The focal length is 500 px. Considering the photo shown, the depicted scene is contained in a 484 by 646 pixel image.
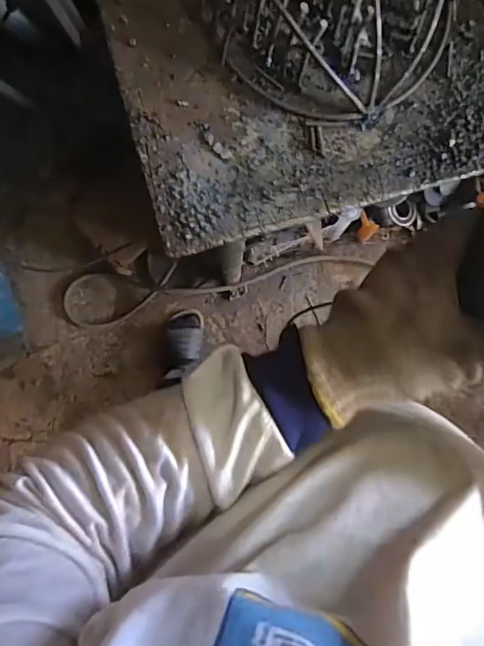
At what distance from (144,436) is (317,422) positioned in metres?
0.100

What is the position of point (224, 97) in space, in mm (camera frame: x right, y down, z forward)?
(-16, -200, 421)

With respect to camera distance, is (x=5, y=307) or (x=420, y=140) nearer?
(x=420, y=140)

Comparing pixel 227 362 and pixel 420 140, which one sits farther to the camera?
pixel 420 140

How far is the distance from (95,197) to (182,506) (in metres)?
1.240

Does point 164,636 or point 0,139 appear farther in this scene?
point 0,139

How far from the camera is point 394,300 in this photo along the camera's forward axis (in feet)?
0.941

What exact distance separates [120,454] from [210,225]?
0.664 ft

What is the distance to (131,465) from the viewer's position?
292 millimetres

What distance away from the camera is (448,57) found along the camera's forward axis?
0.428m

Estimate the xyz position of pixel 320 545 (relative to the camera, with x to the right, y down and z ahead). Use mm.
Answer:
(40, 113, 275)

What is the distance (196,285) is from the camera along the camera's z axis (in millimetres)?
1301

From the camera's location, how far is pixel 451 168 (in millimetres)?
422

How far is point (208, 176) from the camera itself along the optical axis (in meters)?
0.419

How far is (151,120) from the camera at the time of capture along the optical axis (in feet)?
1.364

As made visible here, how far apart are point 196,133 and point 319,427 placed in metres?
0.266

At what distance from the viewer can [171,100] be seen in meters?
0.419

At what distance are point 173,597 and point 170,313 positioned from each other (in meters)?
1.109

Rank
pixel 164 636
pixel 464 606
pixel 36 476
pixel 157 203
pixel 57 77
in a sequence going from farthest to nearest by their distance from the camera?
pixel 57 77 > pixel 157 203 > pixel 36 476 > pixel 464 606 > pixel 164 636

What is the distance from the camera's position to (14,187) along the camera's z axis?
51.55 inches

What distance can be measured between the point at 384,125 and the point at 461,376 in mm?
253

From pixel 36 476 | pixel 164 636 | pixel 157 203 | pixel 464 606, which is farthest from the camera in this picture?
pixel 157 203

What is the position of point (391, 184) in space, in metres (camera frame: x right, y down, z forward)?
(0.129, -0.121, 0.422)
